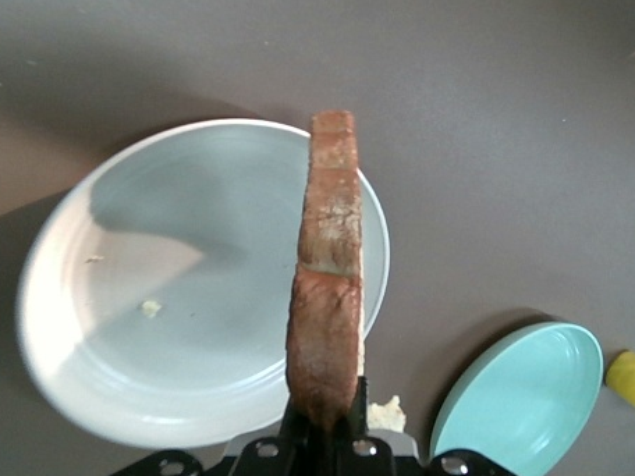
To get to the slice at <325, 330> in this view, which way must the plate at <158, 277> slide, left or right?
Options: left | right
right
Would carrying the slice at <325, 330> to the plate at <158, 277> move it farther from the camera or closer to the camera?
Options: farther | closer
farther
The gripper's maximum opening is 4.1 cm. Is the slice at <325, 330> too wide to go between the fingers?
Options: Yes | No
No
